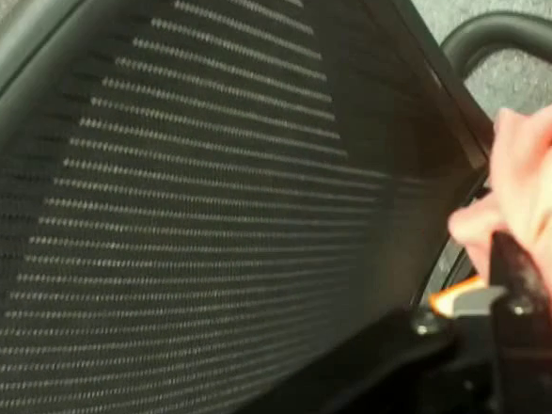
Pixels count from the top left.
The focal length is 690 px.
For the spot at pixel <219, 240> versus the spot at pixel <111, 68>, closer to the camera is the spot at pixel <111, 68>.
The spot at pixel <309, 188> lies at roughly 0.451 m from the camera.
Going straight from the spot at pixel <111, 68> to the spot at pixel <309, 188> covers 0.179 m.
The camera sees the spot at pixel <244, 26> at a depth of 0.324 m.
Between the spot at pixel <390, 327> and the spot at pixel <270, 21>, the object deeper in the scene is the spot at pixel <270, 21>.
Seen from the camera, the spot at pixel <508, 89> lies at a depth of 1.133 m.
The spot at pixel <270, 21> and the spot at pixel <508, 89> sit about 0.903 m from each other.
